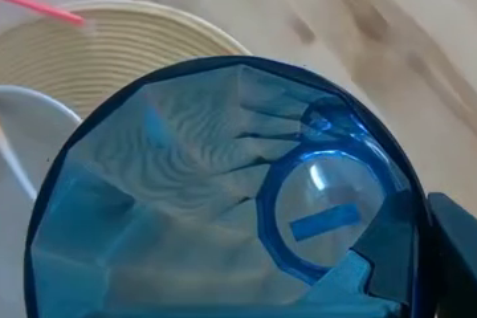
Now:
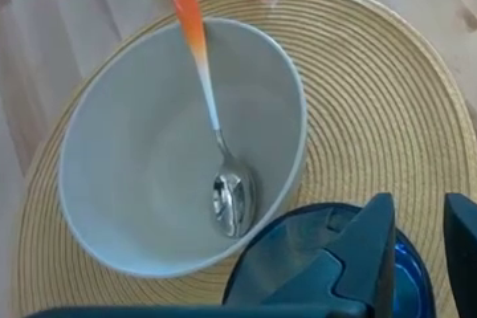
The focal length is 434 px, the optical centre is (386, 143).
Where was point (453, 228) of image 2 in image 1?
on the gripper
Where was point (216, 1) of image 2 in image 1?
[25, 32]
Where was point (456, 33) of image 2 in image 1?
[290, 48]
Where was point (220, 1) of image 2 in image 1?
[30, 32]
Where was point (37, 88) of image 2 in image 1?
out of view
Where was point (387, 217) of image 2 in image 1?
on the gripper
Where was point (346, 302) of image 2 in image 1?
on the gripper
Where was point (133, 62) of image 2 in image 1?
out of view
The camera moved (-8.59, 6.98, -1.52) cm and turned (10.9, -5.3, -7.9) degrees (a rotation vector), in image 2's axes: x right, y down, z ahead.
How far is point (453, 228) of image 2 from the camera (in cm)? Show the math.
Same point in image 1: it moves with the camera, so can't triangulate
Depth: about 9.6 cm
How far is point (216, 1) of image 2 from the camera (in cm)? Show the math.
Same point in image 1: (25, 32)
Lens distortion: too large to triangulate
Depth: about 37.9 cm
